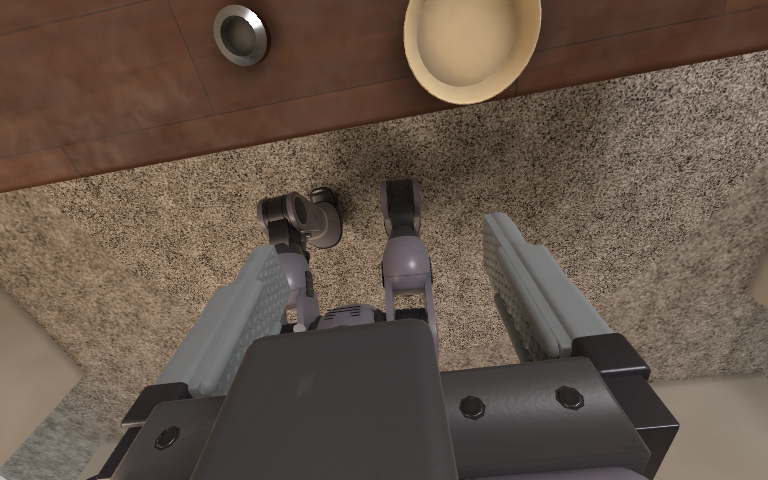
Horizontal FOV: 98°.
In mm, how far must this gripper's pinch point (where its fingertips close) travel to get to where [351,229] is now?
1233

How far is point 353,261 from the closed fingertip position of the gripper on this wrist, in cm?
131.5

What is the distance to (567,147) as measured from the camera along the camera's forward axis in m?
1.206

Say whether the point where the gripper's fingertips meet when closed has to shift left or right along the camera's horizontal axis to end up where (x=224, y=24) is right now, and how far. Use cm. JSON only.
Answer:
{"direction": "left", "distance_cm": 17.9}

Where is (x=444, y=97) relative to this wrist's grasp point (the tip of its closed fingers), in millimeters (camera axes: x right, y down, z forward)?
(74, -177, 242)

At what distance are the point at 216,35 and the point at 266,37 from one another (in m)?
0.056

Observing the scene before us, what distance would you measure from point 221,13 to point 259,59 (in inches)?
2.20

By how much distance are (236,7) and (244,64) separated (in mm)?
56

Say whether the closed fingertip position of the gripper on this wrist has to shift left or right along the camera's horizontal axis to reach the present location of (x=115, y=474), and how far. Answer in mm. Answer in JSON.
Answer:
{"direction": "left", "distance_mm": 49}

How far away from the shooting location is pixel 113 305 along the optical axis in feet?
5.258

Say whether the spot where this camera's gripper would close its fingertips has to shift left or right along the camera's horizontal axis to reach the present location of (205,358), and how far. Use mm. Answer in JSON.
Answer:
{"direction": "left", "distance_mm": 51}

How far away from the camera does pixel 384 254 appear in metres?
0.810

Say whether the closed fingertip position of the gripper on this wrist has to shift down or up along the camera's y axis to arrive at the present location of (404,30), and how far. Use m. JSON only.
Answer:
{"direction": "up", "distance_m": 0.234}

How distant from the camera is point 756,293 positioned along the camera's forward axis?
1.481 m

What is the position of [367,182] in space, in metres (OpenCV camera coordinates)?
(-0.063, -0.220, 1.279)

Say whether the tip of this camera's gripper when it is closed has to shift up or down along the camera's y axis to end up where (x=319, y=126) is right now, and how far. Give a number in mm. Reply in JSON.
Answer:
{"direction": "up", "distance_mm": 159}

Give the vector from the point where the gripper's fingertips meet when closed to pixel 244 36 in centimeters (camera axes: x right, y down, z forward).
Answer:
(-16.2, -24.5, 23.4)

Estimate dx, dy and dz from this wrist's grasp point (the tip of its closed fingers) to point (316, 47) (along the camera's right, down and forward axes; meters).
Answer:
(-0.080, -0.238, 0.245)

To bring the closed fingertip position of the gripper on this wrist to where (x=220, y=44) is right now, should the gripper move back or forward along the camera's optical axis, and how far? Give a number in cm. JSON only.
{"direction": "forward", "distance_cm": 22.6}

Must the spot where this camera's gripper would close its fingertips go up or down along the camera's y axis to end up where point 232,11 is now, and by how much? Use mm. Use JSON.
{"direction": "up", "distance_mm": 258}
